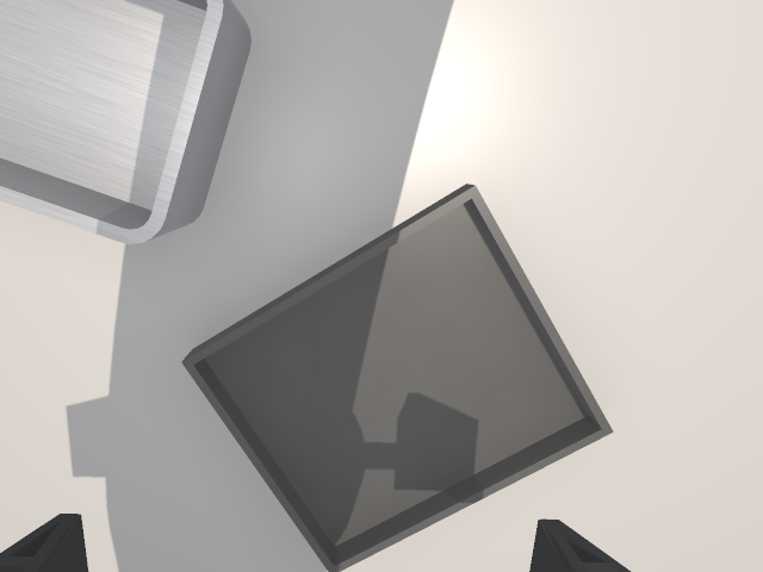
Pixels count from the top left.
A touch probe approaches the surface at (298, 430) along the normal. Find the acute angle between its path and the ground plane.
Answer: about 90 deg
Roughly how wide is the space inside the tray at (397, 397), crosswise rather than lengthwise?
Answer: about 11.6 cm
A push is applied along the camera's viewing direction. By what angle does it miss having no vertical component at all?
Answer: about 77 deg
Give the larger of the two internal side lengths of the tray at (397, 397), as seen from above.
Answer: about 13.6 cm
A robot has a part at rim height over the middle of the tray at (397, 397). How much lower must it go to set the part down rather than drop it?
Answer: about 1.4 cm
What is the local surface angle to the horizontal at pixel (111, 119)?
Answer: about 0 deg
